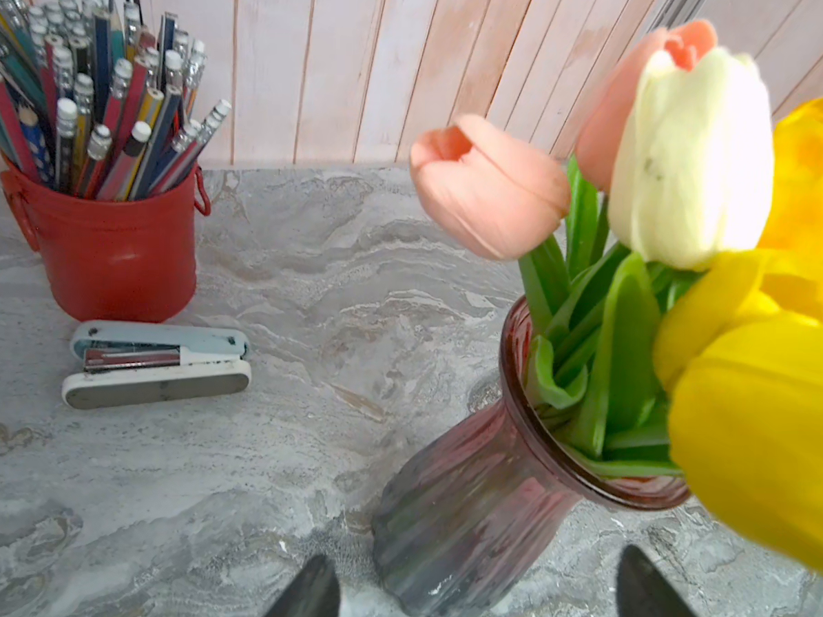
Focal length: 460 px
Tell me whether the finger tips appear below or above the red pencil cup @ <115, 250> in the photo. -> In the photo, the finger tips are below the red pencil cup @ <115, 250>.
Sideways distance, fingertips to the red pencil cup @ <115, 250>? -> Around 225 mm left.
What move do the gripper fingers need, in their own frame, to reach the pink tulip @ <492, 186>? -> It's 4 mm right, 60 mm up and 59 mm forward.
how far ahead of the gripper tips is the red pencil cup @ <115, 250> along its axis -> About 210 mm along the axis.
